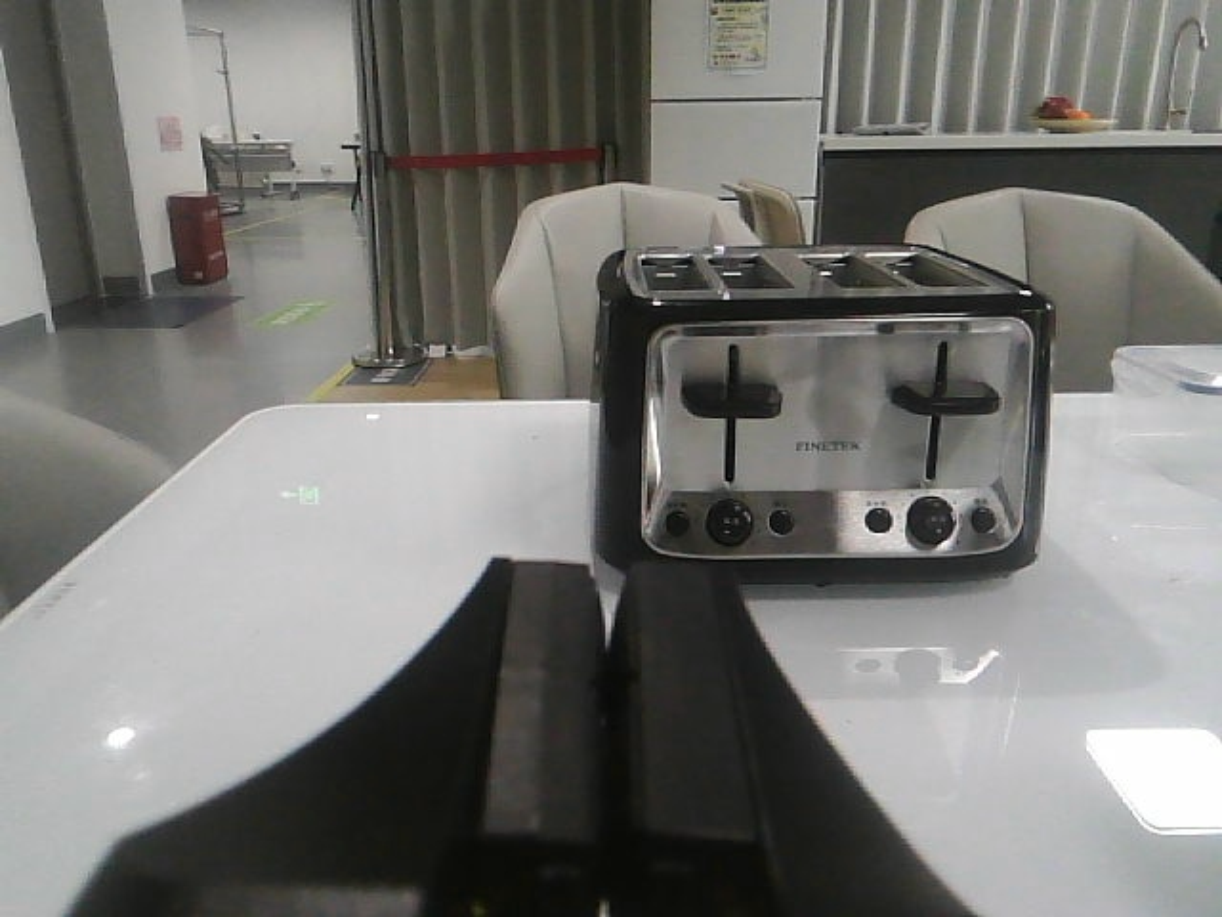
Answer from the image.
Determine whether the toaster is narrower than 50 cm.
Answer: yep
How far is the toaster from where the picture was taken, in cm? Leave out the unit.
Answer: 52.3
